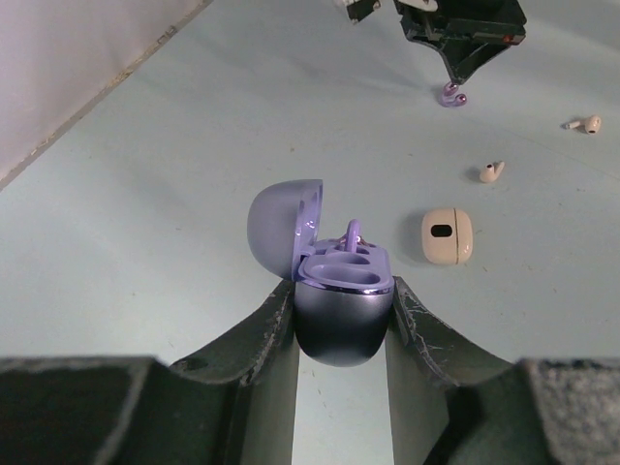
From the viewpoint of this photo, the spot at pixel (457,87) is 448 millimetres away.
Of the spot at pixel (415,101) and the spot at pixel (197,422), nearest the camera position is the spot at pixel (197,422).
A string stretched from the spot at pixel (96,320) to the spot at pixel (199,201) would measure 150 millimetres.
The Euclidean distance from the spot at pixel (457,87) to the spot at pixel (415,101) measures 50 millimetres.
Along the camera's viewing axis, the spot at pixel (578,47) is 444 millimetres out.
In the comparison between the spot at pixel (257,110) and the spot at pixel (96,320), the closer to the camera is the spot at pixel (96,320).
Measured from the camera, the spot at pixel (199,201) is 452 millimetres away.
